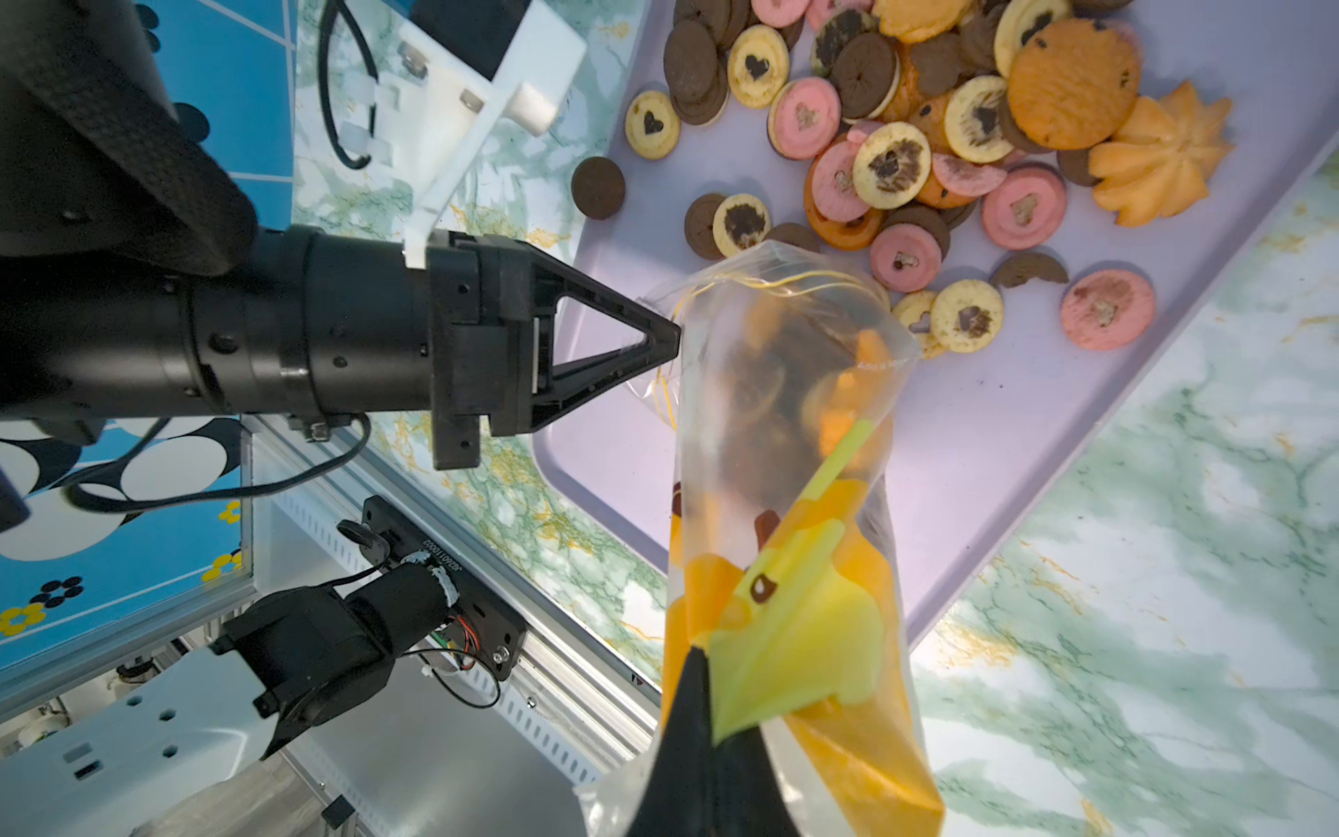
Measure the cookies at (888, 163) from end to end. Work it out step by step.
True size ≈ 3.1 cm
Edge pixels: (865, 140), (918, 193)
Size in pixels = √((918 - 865)² + (193 - 140)²) = 75 px
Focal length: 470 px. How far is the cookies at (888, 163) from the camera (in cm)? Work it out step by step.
Depth = focal length · true size / size in pixels = 470 · 3.1 / 75 = 19.4 cm
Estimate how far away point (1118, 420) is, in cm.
20.4
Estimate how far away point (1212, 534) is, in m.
0.20
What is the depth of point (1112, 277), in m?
0.19
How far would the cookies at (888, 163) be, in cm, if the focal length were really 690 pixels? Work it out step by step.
Depth = focal length · true size / size in pixels = 690 · 3.1 / 75 = 28.5 cm
